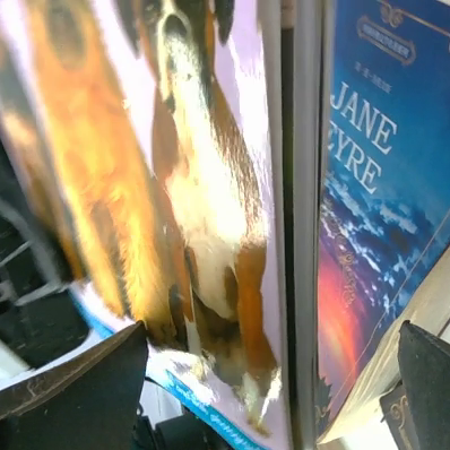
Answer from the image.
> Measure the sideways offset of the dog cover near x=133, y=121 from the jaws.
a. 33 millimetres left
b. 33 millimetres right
a.
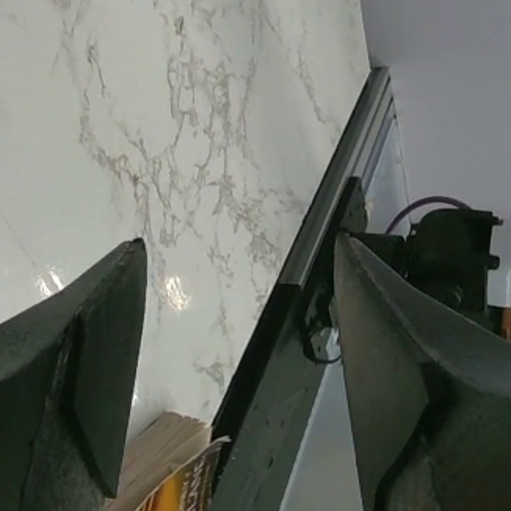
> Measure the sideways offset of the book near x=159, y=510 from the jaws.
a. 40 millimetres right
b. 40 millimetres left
b.
